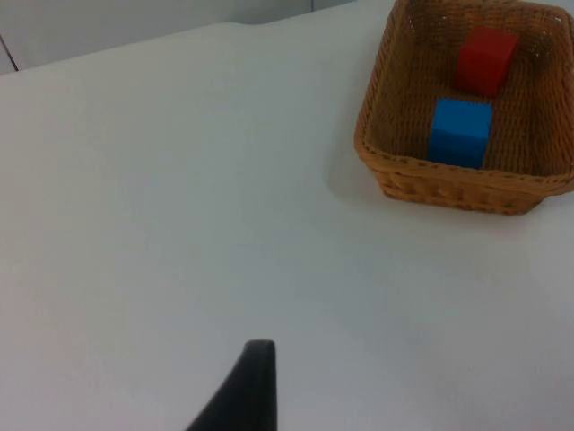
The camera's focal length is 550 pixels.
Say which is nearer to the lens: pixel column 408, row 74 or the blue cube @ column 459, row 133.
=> Pretty sure it's the blue cube @ column 459, row 133.
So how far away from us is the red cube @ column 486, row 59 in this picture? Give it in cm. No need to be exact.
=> Close to 56 cm.
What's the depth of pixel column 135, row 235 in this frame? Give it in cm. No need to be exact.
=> I'd say 51 cm.
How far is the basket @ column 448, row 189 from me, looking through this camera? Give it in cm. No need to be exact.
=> Its depth is about 48 cm.
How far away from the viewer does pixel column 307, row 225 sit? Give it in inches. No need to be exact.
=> Depth: 20 in.
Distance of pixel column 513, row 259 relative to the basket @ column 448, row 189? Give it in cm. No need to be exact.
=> 8 cm or so.
